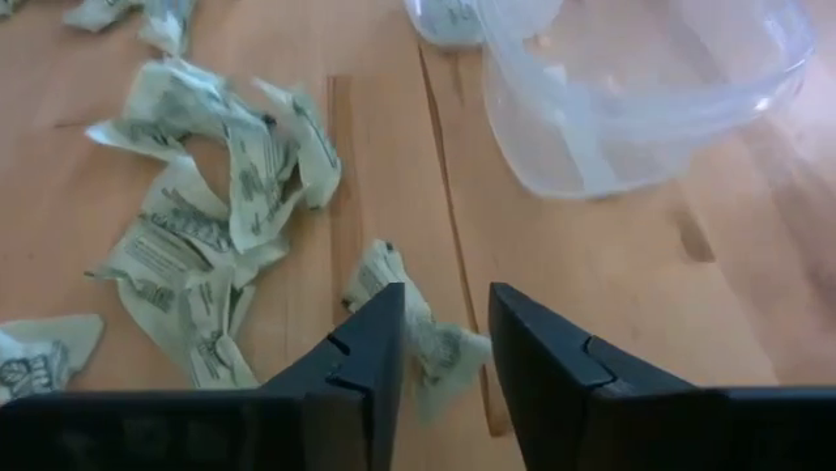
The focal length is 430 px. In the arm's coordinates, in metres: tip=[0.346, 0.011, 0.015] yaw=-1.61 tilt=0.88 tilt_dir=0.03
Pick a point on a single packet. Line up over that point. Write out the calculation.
Single packet: pixel (417, 325)
Going straight down, the gripper lands at: (456, 332)
Error right in the image ≈ -0.012 m
Error up in the image ≈ 0.003 m
Image right, in the arm's axes = (cos(yaw), sin(yaw)) = (cos(-1.61), sin(-1.61)) = (-0.039, -0.999)
Image up, in the arm's axes = (-sin(yaw), cos(yaw)) = (0.999, -0.039)
Move = error right × image right + error up × image up = -0.012 × (-0.039, -0.999) + 0.003 × (0.999, -0.039) = (0.003, 0.012) m
Goal = tip + move = (0.346, 0.011) + (0.003, 0.012) = (0.349, 0.023) m
Length of the move = √(0.003² + 0.012²) = 0.012 m
Lined up before the move (within 0.02 m)? 0.012 < 0.02, so yes
